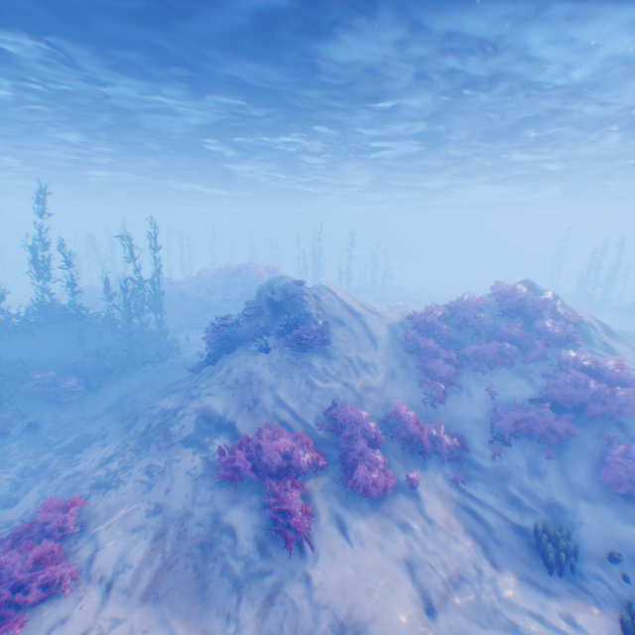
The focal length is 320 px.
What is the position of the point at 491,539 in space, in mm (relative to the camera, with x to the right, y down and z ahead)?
(4334, 5519, 7902)

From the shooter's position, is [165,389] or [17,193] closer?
[165,389]

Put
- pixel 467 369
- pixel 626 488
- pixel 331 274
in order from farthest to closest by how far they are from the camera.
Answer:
1. pixel 331 274
2. pixel 467 369
3. pixel 626 488

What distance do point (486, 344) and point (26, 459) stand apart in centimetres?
1696

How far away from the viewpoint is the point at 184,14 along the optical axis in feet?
30.3

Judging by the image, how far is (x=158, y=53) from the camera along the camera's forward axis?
11133 millimetres

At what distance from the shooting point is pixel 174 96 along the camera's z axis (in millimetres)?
14438

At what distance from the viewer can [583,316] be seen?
44.3ft

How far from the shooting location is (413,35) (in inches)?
396

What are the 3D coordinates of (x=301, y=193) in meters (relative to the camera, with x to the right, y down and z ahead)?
(-2.16, -16.33, 41.97)

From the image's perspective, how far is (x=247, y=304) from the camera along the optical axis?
1363cm

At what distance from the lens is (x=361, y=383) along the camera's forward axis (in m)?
11.1

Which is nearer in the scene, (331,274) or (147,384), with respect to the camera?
(147,384)

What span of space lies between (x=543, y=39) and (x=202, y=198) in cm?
4532

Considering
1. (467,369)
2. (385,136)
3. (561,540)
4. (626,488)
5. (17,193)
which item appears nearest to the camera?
(561,540)

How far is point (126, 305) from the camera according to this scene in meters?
15.7

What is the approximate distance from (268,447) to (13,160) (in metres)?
33.6

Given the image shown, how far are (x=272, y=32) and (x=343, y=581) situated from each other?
14.8 m

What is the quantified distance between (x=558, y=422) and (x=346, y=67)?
46.0 feet

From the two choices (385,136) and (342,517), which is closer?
(342,517)

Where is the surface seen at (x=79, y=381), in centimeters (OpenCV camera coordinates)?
(-1093, 294, 1461)

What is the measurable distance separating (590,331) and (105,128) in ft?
87.9

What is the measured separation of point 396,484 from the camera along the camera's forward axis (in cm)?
842
